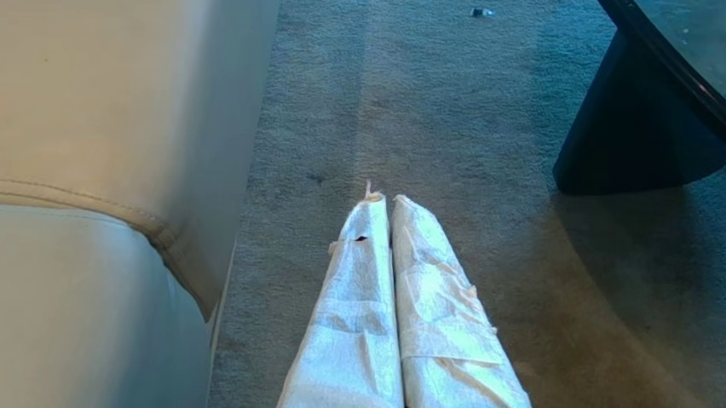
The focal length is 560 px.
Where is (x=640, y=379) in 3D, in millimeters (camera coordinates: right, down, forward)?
(350, 223, 695)

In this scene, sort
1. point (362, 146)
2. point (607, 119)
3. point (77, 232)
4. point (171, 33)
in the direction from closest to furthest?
point (77, 232)
point (171, 33)
point (607, 119)
point (362, 146)

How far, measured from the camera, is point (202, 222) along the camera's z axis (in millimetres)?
390

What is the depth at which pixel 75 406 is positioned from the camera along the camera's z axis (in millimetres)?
252

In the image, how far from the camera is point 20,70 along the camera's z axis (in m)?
0.335

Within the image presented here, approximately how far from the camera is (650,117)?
24.59 inches

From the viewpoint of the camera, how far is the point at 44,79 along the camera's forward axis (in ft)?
1.093

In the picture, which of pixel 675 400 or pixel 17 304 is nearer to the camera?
pixel 17 304

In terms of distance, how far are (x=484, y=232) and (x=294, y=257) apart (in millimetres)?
268

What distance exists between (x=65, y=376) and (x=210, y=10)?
0.857 feet

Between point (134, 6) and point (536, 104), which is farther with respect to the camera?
point (536, 104)

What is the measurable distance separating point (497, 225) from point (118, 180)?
0.577 meters

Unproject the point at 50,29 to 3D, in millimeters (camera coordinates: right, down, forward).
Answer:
(-201, -112, 349)

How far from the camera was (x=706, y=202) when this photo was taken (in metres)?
0.826

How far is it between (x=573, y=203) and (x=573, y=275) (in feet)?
0.372

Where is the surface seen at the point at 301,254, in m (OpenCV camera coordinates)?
(-0.085, 0.069, 0.745)

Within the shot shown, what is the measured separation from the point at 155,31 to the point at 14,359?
21.7 cm

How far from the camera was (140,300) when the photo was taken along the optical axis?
30.1 cm

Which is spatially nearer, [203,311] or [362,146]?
[203,311]

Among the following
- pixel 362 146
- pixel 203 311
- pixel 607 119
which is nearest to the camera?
pixel 203 311

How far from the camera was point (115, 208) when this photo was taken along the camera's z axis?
0.310 meters

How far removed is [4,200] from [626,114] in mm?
593

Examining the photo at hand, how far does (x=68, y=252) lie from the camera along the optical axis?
28.8 centimetres
